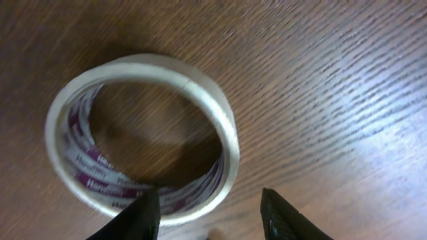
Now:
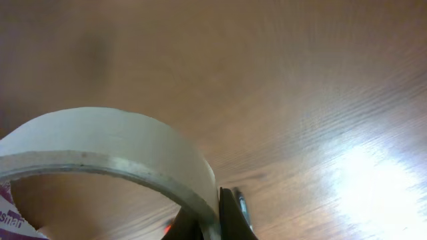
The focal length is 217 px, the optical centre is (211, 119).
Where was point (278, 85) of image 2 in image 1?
[246, 32]
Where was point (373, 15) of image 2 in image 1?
out of view
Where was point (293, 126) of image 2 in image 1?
[293, 121]
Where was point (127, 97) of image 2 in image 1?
out of view
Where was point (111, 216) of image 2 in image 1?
out of view
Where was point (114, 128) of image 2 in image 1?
moved
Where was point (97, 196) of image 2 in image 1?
out of view
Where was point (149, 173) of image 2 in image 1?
moved
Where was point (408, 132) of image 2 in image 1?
out of view
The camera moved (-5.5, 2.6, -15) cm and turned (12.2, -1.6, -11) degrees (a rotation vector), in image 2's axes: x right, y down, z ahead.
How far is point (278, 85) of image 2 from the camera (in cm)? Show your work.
Match in image 1: (246, 32)
Lens distortion: small
Corrected for the turn = (246, 32) rotated by (-12.2, 1.6, 11) degrees = (261, 90)
Disparity in x = 261 - 278 = -17 px
Pixels from centre = 261 - 211 = 50 px
Depth = (focal length × move right - pixels from centre × move ahead) / disparity = (217 × (-5.5) - 50 × (-15)) / (-17) = (-1193.5 - (-750)) / (-17) = -443.5 / (-17) = 26.1 cm
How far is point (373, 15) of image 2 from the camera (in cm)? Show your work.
Match in image 1: out of view, so can't triangulate
Depth by eye ≈ 22.9 cm
